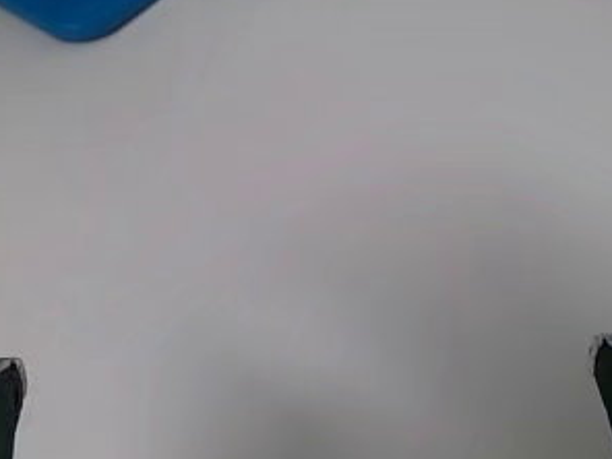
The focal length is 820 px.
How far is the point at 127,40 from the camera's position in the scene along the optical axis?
255mm

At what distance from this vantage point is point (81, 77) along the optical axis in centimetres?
24.4

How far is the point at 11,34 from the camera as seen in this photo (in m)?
0.259

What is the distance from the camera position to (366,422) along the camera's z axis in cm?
16.0

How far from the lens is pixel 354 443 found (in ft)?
0.516

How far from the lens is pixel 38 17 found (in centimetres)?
25.6

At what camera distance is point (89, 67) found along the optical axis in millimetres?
247

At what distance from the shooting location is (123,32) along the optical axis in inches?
10.16
